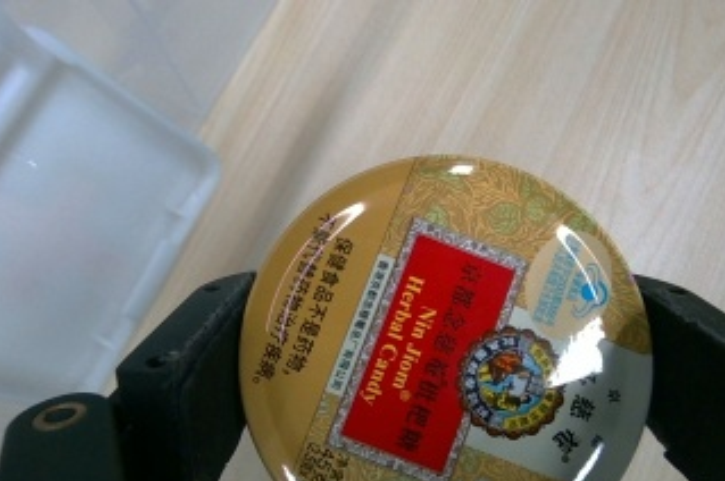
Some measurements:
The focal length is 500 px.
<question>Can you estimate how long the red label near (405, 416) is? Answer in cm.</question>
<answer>3</answer>
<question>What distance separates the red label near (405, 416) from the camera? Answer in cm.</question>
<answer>8</answer>
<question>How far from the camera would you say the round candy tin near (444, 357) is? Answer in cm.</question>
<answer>8</answer>
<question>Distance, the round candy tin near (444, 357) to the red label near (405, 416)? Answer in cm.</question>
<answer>1</answer>
